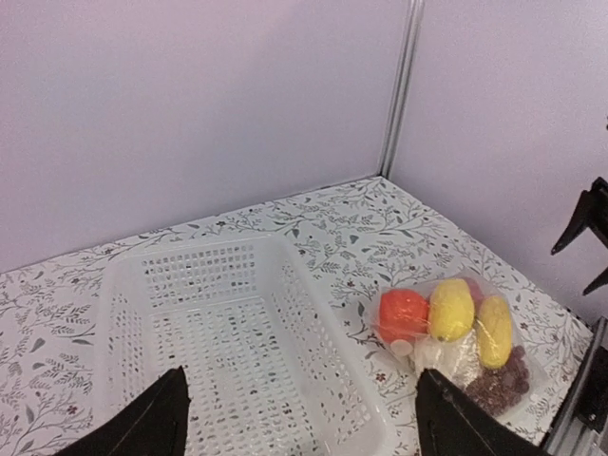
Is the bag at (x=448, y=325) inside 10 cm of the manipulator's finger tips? Nope
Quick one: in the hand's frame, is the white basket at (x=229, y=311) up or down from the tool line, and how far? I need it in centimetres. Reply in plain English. The gripper should go 24 cm down.
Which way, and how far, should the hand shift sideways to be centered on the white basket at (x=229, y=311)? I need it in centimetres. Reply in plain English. Looks like 11 cm left.
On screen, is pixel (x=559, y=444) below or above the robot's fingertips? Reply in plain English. Pixel (x=559, y=444) appears below the robot's fingertips in the image.
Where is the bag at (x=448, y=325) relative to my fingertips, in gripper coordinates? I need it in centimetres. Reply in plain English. Go 17 cm right, 17 cm down and 20 cm forward.
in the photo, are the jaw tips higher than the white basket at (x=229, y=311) Nope.
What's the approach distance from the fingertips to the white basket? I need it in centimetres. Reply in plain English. I'd say 31 cm.
